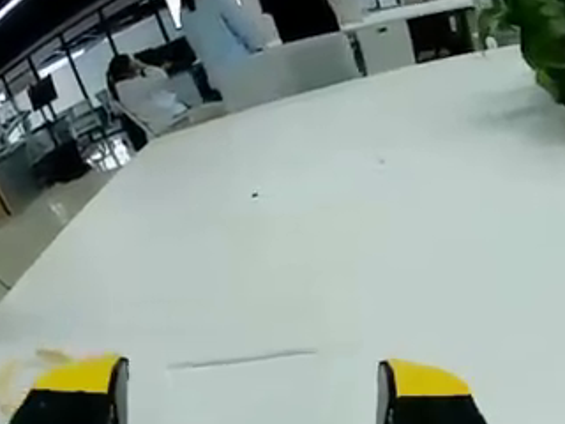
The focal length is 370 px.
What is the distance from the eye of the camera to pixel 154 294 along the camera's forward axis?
44.8 cm

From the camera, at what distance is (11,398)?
0.323m

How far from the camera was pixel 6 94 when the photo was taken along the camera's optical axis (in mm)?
4302

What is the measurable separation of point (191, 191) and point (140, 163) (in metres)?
0.418

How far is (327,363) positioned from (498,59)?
0.973 meters

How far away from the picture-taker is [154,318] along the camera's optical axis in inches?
15.95

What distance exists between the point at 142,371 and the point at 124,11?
520.9cm

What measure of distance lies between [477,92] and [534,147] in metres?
0.294

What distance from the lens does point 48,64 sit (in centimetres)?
430.9

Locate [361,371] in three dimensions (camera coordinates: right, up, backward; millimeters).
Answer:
(65, -129, -275)

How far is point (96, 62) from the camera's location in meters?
4.454

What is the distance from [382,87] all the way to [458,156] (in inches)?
18.90

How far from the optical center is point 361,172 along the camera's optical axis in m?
0.556

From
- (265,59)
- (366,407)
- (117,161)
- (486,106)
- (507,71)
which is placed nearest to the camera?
(366,407)

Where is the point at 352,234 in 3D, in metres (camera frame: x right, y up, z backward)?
(0.083, -0.027, -0.434)

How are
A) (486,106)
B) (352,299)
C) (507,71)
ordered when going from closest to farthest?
(352,299) < (486,106) < (507,71)

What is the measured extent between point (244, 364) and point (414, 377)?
252 mm

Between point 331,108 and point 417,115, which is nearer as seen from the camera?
point 417,115

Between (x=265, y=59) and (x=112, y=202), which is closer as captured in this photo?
(x=112, y=202)

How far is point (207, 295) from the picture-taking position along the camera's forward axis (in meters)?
0.416

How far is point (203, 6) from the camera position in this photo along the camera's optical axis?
72.36 inches

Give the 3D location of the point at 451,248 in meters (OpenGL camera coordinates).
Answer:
(0.175, -0.040, -0.357)

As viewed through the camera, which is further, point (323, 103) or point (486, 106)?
point (323, 103)
